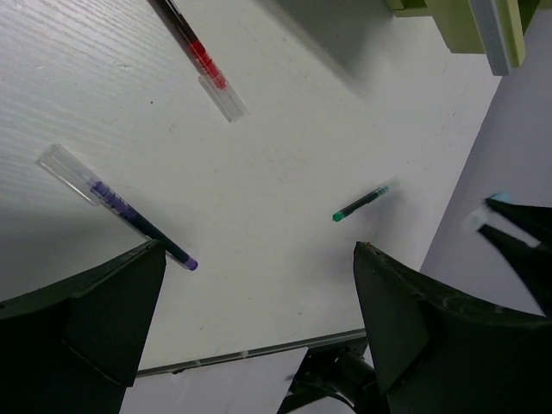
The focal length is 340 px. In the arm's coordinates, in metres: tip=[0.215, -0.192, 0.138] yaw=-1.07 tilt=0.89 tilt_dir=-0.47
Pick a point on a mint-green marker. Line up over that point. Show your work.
Mint-green marker: at (392, 183)
Where the gripper would land: (133, 181)
Error right in the picture: about 0.368 m
Error up in the picture: about -0.094 m
Picture right, in the arm's axes = (cos(yaw), sin(yaw)) = (cos(-1.07), sin(-1.07)) = (0.480, -0.877)
Picture up, in the arm's axes = (-sin(yaw), cos(yaw)) = (0.877, 0.480)
Move = error right * picture right + error up * picture up = 0.368 * (0.480, -0.877) + (-0.094) * (0.877, 0.480) = (0.094, -0.368) m
Goal = tip + move = (0.215, -0.192) + (0.094, -0.368) = (0.309, -0.560) m
Length of the move = sqrt(0.094^2 + (-0.368)^2) = 0.380 m
Lined up before moving (within 0.02 m)? 0.380 >= 0.02, so no
